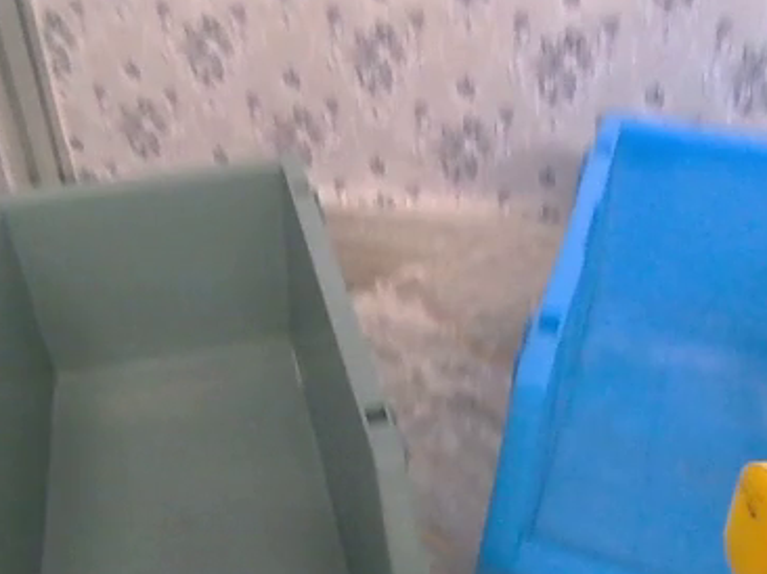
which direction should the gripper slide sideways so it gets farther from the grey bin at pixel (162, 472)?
Right
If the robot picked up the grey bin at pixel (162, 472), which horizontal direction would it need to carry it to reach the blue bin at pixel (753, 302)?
Right
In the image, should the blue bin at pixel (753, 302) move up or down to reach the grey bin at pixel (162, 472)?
Down
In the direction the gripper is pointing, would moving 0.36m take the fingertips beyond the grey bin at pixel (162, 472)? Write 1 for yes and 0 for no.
1
